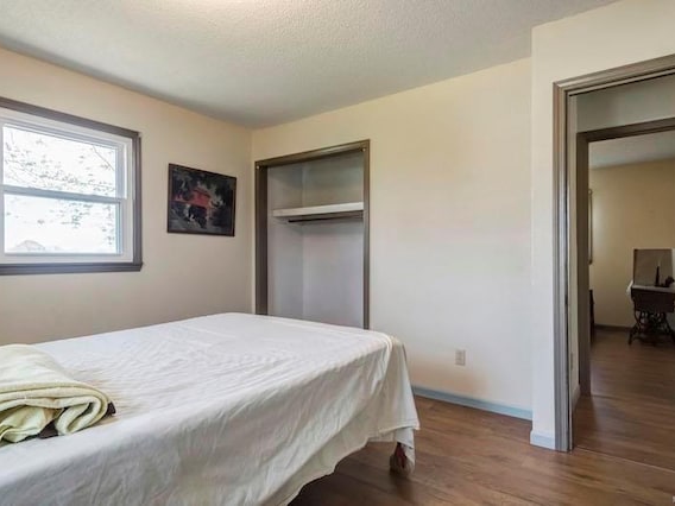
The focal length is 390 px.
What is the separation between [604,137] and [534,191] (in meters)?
1.28

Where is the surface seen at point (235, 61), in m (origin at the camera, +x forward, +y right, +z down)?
(2.68, -0.70, -1.32)

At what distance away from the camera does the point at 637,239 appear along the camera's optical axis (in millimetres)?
6224

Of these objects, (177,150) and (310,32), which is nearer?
(310,32)

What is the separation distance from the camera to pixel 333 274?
4.70 metres

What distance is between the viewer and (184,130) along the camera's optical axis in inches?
141

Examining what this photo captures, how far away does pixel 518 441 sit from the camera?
2432 mm

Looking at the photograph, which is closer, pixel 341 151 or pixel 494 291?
pixel 494 291

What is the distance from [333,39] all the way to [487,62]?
1.15 m

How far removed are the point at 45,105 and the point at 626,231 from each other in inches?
295

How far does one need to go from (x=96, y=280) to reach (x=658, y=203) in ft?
24.1

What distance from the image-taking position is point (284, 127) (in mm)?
4070

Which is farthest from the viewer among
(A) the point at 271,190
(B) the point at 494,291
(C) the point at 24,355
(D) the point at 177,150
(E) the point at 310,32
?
(A) the point at 271,190

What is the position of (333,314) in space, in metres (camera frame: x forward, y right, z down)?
(4.71, -0.06, 0.73)

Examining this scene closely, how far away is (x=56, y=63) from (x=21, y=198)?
969 millimetres

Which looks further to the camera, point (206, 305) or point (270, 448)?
point (206, 305)

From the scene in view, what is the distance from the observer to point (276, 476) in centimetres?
125

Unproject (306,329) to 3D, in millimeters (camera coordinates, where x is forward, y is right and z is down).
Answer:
(2211, -180, 432)

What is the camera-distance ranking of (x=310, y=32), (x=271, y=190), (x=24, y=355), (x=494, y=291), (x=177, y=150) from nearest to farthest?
(x=24, y=355), (x=310, y=32), (x=494, y=291), (x=177, y=150), (x=271, y=190)

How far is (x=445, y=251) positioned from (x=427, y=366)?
0.94 metres

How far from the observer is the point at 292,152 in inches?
158

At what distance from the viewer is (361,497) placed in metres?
1.83

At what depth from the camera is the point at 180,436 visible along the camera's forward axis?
1.01 metres
